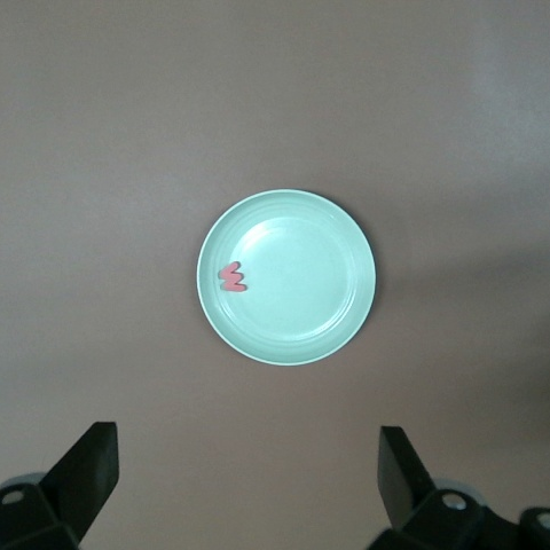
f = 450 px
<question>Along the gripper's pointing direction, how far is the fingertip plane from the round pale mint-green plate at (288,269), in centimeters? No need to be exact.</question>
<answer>36 centimeters in the pointing direction.</answer>
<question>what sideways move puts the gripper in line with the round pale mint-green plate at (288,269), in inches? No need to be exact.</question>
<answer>It comes to 1 inch to the right.</answer>
